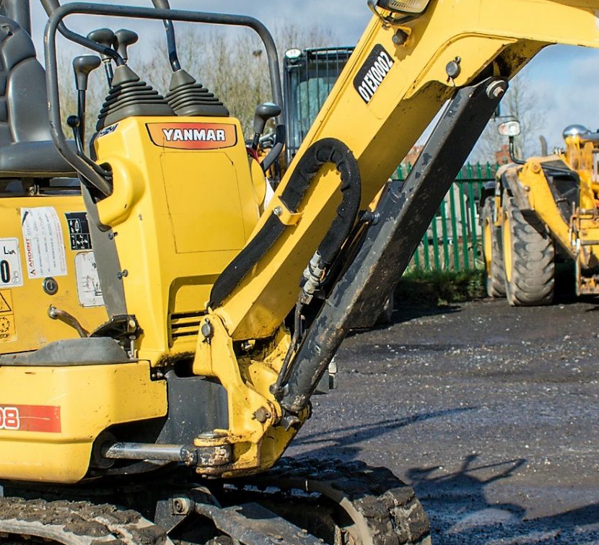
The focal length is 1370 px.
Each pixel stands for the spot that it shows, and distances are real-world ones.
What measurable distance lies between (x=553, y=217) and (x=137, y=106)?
10.7m

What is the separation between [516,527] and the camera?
6.55 m

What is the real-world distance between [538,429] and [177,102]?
452cm

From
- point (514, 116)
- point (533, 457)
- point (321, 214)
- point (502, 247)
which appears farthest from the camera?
point (514, 116)

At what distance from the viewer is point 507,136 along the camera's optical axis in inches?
622

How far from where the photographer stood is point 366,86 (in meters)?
4.61

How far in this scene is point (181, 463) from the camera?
15.9 feet

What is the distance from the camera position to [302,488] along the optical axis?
18.2 feet

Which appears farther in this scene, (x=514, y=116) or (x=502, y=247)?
(x=514, y=116)

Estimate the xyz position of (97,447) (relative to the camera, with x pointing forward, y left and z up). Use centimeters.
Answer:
(493, 72, -62)

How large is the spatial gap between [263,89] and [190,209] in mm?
26922

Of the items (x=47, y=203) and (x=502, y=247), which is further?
(x=502, y=247)

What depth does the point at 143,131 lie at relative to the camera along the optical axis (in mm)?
5066

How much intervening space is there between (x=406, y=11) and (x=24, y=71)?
223 cm

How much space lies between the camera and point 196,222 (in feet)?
16.9

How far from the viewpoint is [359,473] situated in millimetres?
5557

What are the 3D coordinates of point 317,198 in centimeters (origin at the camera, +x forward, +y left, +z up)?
(482, -7, 26)

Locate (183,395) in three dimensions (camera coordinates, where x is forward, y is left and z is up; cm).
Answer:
(502, 42, -44)

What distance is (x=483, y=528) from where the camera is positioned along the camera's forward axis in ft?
21.6

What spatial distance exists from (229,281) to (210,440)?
1.93 ft

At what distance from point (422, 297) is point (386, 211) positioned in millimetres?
14112

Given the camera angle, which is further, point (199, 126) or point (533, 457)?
point (533, 457)

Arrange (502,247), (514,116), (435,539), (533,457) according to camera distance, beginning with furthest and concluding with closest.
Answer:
(514,116), (502,247), (533,457), (435,539)
